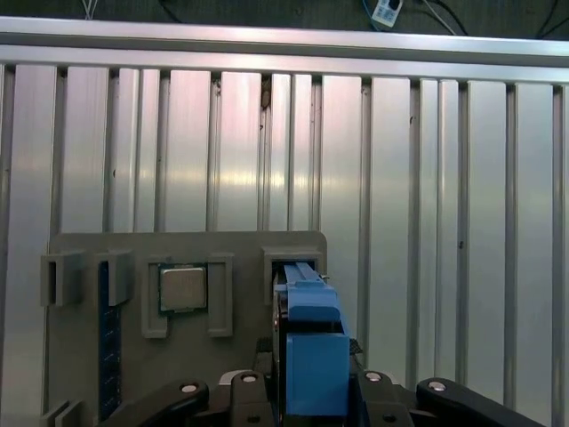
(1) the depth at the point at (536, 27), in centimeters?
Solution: Approximately 116.7 cm
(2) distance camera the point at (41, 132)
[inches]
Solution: Approximately 10.7 in
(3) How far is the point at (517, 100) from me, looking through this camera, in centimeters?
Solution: Approximately 28.5 cm
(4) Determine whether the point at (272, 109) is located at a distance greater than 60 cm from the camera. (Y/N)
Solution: N
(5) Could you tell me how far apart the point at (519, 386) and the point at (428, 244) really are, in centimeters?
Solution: Approximately 13.6 cm
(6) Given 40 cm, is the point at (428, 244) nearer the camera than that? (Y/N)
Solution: Y
